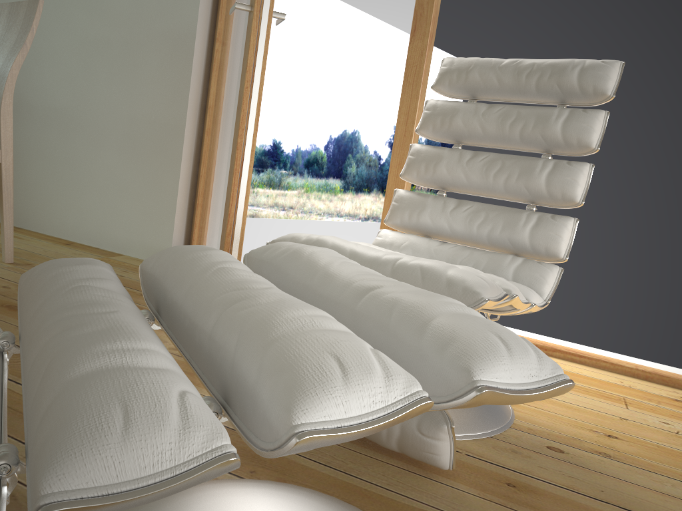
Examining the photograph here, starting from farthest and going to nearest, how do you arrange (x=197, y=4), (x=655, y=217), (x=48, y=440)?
1. (x=197, y=4)
2. (x=655, y=217)
3. (x=48, y=440)

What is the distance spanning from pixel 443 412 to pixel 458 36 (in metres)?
1.59

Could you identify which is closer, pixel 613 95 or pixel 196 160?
pixel 613 95

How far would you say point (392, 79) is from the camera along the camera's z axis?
79.8 ft

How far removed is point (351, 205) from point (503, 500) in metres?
22.8

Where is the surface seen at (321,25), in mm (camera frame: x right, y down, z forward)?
(-687, -7428, 20647)

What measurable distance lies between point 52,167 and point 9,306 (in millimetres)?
1401

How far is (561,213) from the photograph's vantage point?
2.11m

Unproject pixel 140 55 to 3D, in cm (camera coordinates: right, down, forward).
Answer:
(-92, -84, 271)

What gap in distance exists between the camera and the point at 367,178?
24.3m

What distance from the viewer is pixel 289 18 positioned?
63.9ft

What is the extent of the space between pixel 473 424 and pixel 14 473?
1.10 meters

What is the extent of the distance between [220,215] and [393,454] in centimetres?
117

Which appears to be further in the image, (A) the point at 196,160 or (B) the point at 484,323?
(A) the point at 196,160

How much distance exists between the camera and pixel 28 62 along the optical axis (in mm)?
3020

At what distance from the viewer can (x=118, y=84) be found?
9.09ft

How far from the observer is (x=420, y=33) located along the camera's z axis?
2276mm

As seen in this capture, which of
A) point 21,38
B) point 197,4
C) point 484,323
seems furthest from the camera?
point 197,4

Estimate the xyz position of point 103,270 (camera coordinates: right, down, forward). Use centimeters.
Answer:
(-29, 4, 72)

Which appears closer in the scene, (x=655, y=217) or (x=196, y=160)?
(x=655, y=217)

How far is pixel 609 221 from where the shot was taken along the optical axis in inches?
80.5

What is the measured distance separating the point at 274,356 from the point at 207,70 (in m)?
2.42

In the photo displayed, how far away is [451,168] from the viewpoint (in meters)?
1.76
